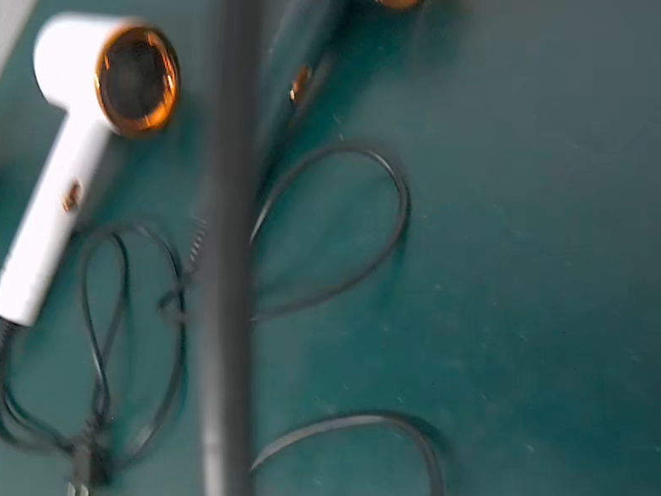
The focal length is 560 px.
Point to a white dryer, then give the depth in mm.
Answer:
[74,158], 436 mm

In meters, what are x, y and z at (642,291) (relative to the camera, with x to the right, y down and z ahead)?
(0.131, 0.020, 0.273)

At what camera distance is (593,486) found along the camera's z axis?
0.807 feet

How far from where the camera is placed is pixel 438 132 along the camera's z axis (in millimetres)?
349

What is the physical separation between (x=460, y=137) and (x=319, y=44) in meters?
0.108

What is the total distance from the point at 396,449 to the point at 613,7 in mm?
241

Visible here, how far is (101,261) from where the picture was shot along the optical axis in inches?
16.74

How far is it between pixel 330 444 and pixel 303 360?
0.048m

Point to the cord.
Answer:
[330,295]

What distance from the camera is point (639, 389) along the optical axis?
0.256m

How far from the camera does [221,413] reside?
75 mm

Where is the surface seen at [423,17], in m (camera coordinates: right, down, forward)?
(0.053, -0.132, 0.390)

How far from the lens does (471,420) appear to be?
0.900 feet

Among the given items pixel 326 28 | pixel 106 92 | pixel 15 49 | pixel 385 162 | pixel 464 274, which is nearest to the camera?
pixel 464 274

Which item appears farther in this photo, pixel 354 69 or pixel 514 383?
pixel 354 69

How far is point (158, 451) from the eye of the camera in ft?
1.089

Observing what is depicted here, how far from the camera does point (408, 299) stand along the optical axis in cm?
31.2

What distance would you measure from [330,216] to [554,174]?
0.118 m

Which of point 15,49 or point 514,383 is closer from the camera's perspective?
point 514,383
